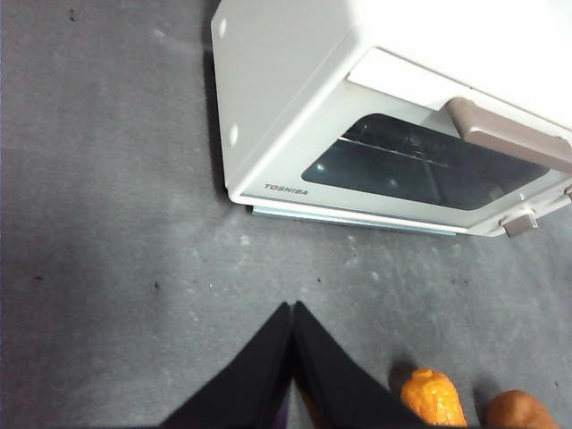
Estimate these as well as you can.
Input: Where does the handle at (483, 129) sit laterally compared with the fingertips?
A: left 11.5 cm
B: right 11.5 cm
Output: B
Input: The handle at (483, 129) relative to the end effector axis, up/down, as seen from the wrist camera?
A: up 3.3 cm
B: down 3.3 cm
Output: A
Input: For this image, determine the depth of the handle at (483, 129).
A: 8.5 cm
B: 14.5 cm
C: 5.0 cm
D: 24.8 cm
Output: D
